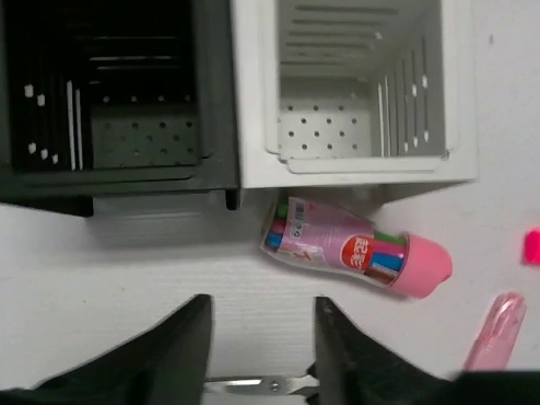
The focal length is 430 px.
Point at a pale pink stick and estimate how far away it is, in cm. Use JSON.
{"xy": [490, 354], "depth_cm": 32.2}
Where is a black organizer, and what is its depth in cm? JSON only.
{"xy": [102, 91], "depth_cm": 27.0}
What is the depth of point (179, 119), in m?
0.29
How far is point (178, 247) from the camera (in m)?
0.30
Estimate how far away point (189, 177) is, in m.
0.18
